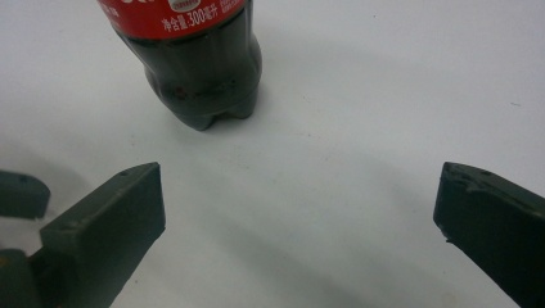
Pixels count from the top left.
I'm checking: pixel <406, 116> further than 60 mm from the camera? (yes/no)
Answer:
Yes
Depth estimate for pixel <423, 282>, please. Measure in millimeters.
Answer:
108
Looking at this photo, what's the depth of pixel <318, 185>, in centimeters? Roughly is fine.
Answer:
13
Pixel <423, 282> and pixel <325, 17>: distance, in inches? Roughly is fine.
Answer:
7
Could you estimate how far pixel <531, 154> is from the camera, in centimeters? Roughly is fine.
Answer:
13
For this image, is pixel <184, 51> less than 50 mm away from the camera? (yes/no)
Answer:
No
